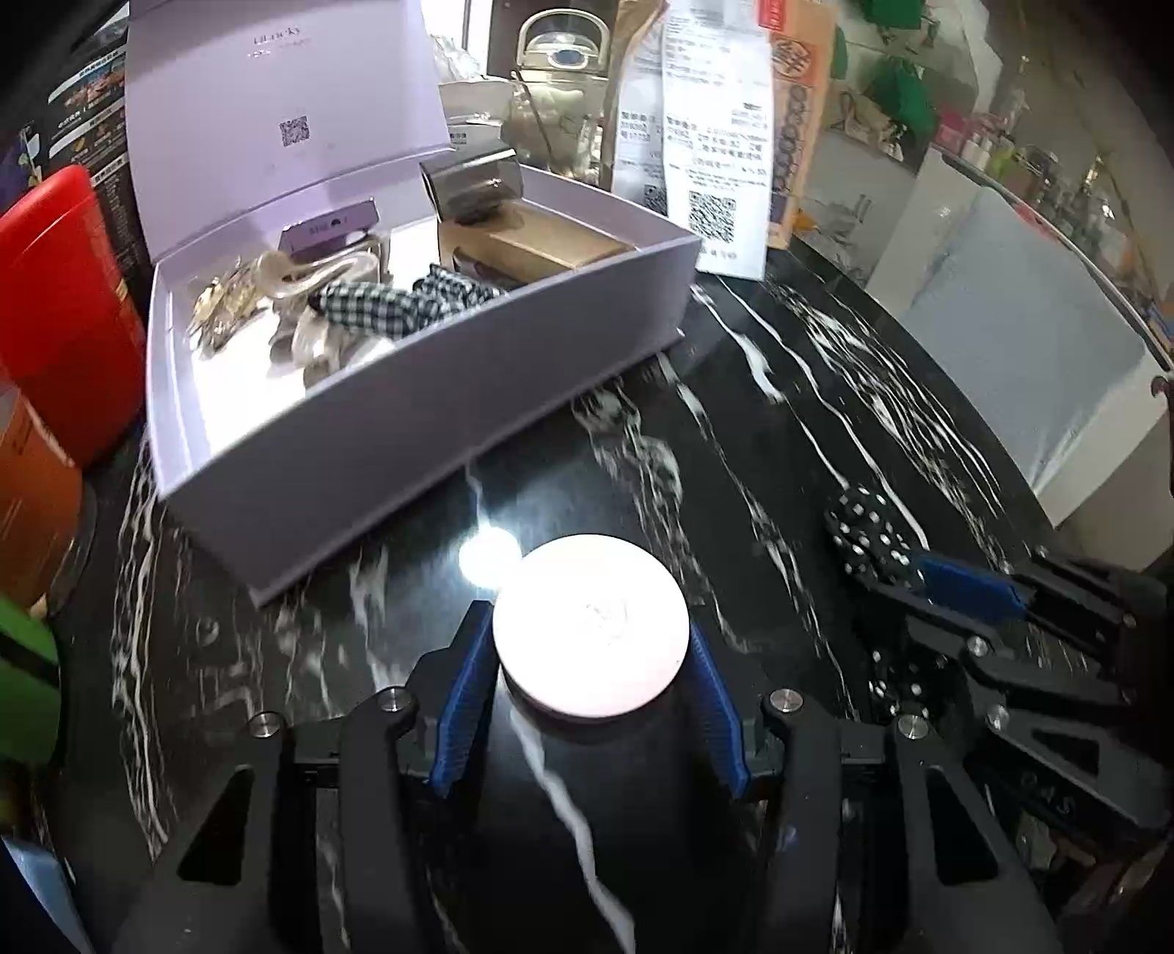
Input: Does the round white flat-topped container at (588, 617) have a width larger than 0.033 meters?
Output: Yes
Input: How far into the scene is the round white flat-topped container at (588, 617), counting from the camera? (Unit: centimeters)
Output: Roughly 10.6 centimeters
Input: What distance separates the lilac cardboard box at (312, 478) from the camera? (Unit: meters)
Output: Roughly 0.108 meters
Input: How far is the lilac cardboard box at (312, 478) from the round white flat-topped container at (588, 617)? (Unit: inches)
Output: Roughly 3.3 inches
